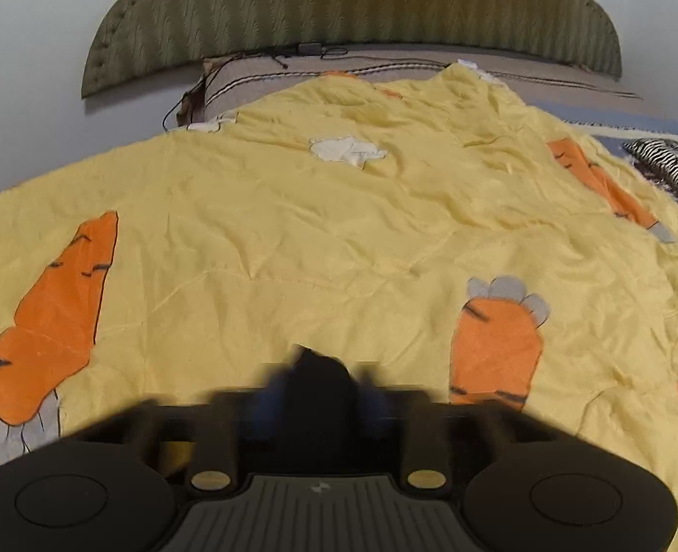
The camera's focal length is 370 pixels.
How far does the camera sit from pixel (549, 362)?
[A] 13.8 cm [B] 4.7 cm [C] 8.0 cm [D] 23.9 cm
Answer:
A
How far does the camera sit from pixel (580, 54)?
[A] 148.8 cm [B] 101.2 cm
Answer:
B
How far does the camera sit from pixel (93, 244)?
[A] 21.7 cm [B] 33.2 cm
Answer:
A
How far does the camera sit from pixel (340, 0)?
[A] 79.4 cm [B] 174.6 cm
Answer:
A
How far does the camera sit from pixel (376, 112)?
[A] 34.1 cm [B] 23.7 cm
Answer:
A
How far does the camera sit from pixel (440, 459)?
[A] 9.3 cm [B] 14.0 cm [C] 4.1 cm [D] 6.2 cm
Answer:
D
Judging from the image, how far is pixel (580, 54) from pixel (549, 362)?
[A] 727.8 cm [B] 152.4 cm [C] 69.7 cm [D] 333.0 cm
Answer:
B
